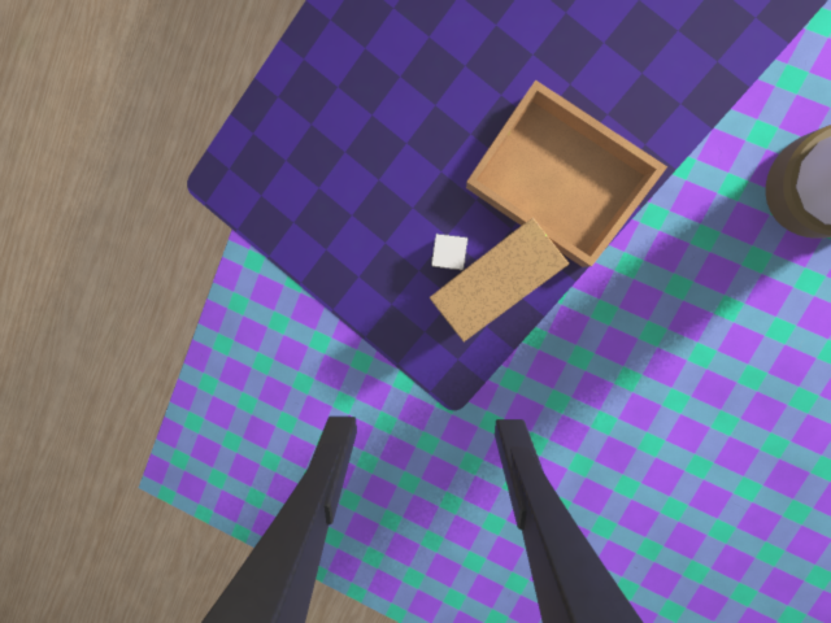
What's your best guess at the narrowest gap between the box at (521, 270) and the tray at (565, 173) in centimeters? 0.4 centimetres
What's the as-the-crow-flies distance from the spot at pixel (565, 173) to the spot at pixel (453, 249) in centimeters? 12.3 centimetres
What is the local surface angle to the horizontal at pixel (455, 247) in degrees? 0°
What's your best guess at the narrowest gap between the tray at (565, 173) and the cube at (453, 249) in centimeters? 4.0 centimetres
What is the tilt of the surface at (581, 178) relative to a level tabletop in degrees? 0°
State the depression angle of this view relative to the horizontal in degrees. 82°
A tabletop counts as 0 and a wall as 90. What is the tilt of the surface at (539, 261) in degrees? 0°
